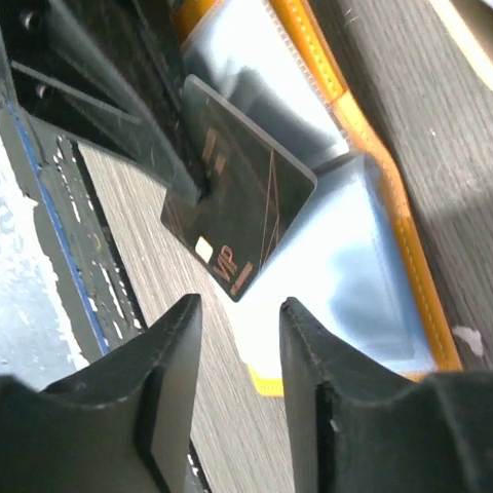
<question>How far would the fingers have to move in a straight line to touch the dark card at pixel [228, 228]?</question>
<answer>around 3cm</answer>
